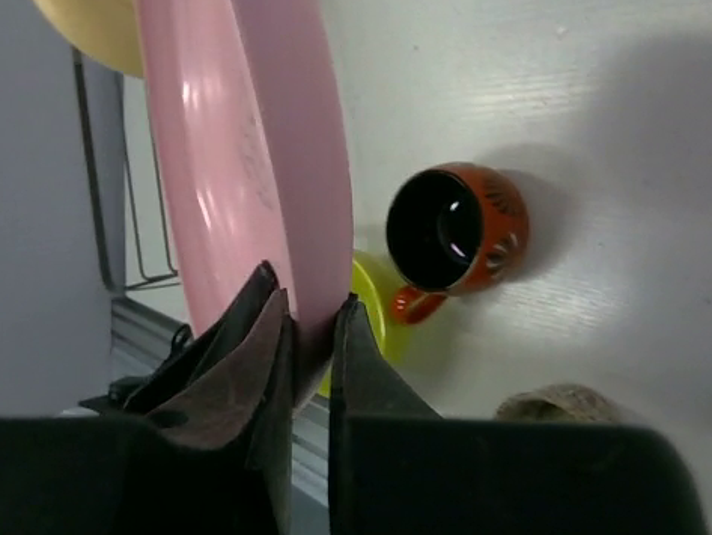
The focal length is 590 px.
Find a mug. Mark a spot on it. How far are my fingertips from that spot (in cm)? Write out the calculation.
Where the fingertips would meet: pixel (319, 310), depth ~ 14.9 cm
Mug: pixel (456, 225), depth ~ 38.5 cm
Forward = object depth - fingertip depth = 38.5 - 14.9 = 23.6 cm
Right of the fingertips ~ 8.1 cm
Down from the fingertips ~ -2.6 cm
Distance = sqrt(forward**2 + right**2 + down**2) = sqrt(23.6**2 + 8.1**2 + (-2.6)**2) = 25.1 cm
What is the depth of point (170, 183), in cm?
27.5
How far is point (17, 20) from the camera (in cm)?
71.6
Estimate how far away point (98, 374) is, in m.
0.839
